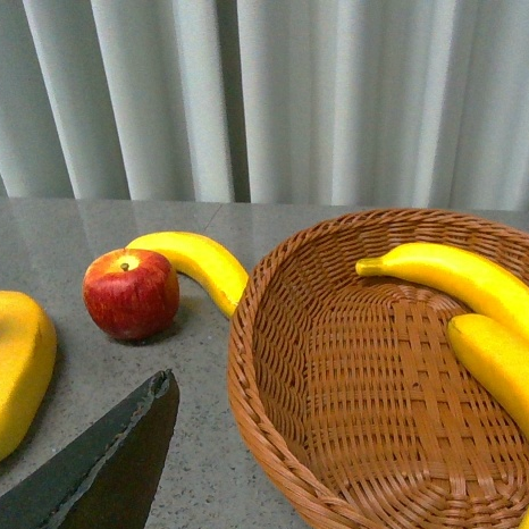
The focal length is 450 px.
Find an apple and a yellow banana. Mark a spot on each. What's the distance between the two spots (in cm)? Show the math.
Apple: pixel (129, 283), depth: about 34.4 cm
Yellow banana: pixel (470, 277), depth: about 37.0 cm
Difference across the image: about 26.9 cm
Depth difference = 37.0 - 34.4 = 2.6 cm
Distance = sqrt(difference across the image^2 + depth difference^2) = sqrt(26.9^2 + 2.6^2) = 27.0 cm
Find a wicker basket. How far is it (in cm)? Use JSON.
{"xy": [361, 417], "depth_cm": 28.7}
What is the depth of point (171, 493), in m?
0.249
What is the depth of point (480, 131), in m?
0.619
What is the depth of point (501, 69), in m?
0.573
